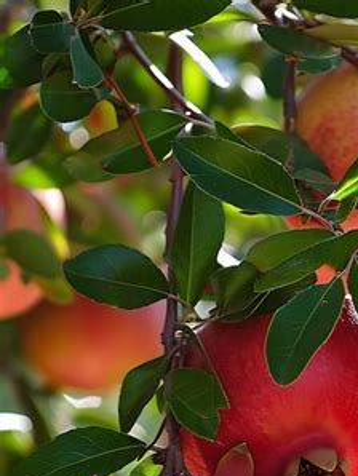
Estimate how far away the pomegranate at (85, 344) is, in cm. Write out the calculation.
Edges: (21, 342), (161, 342)
True size ≈ 6.1 cm
Apparent size = 161 - 21 = 140 px
Focal length ≈ 3630 px
Distance from the camera = focal length * true size / apparent size = 3630 * 6.1 / 140 = 158.2 cm
